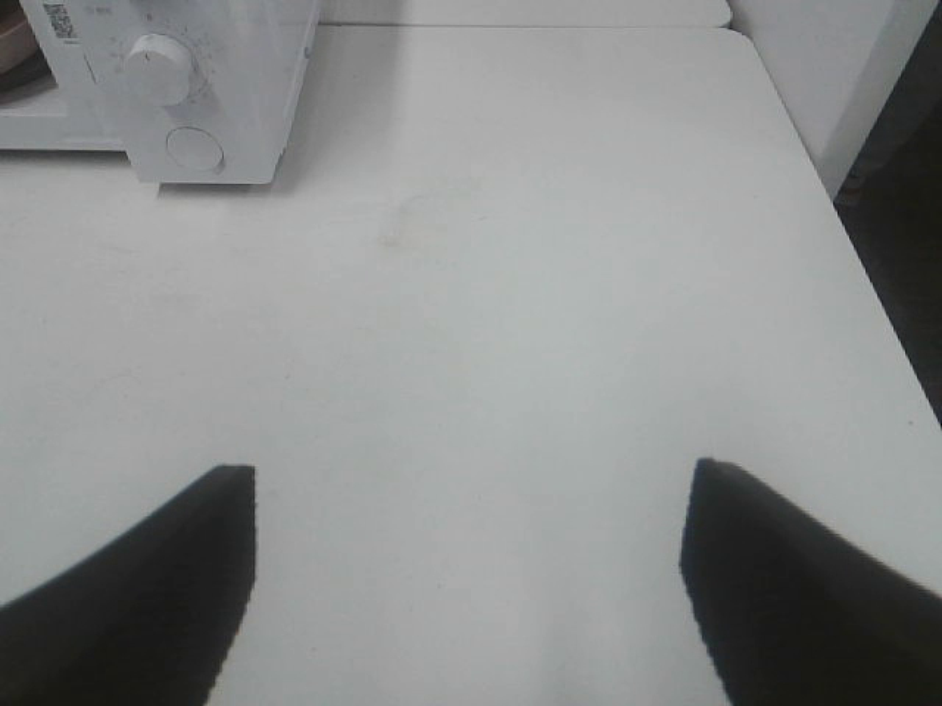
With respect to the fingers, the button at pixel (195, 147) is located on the left.
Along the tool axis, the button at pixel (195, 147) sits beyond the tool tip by 0.397 m.
